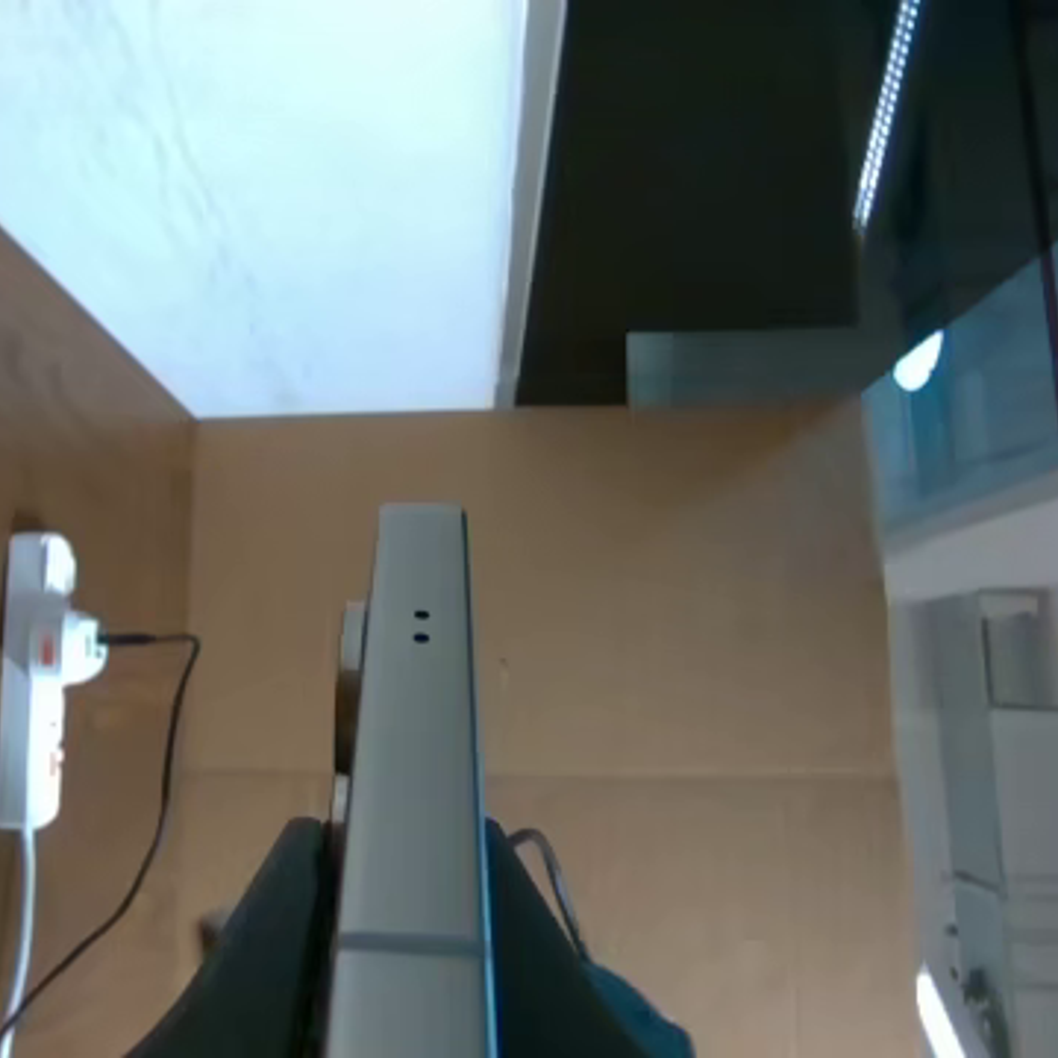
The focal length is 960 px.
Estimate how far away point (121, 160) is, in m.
0.603
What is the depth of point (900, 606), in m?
3.073
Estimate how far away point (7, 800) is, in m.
0.655
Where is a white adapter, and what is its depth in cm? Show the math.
Location: (54, 656)
Opposite edges: (44, 822), (59, 535)
Size in pixels = sqrt((59 - 44)**2 + (822 - 535)**2) = 287 px
True size ~ 20.7 cm
Distance from the camera = focal length * true size / size in pixels = 960 * 20.7 / 287 = 69.2 cm
